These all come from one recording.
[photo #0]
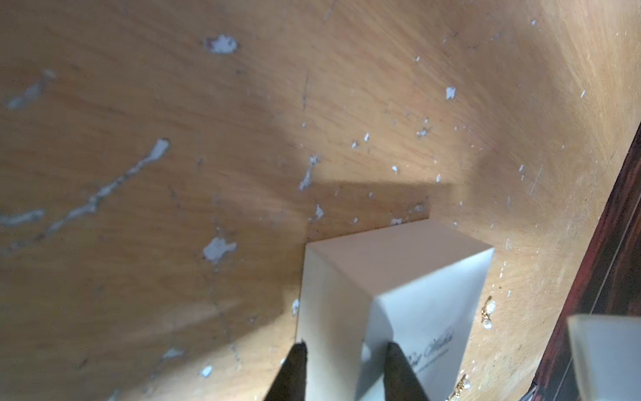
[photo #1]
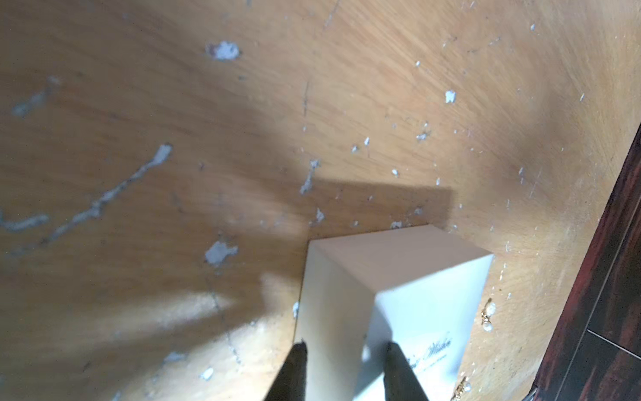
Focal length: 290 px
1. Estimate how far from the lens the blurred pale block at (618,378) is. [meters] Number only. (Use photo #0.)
0.085
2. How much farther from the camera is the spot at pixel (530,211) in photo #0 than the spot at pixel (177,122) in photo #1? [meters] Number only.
0.181
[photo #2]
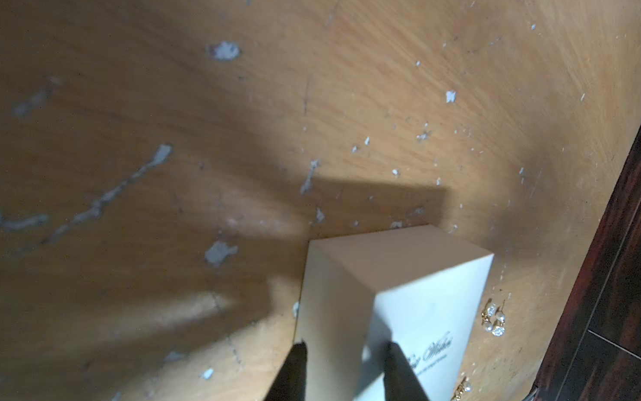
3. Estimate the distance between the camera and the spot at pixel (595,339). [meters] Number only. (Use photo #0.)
0.094
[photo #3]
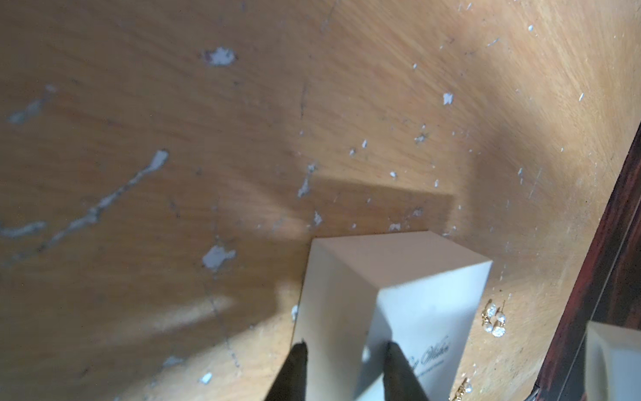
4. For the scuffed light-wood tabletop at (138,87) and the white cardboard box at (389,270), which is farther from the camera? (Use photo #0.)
white cardboard box
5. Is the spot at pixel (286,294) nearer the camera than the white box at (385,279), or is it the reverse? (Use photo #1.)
white box at (385,279)
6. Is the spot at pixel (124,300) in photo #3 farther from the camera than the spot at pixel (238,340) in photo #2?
No.
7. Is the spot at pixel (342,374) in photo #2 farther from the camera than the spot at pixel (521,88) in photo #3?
No.
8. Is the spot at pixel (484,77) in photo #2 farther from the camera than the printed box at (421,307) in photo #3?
Yes.
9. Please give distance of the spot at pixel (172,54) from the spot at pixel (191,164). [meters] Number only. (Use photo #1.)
0.025
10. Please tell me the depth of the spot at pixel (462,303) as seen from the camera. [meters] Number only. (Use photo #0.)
0.120
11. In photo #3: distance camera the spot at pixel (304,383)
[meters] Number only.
0.088
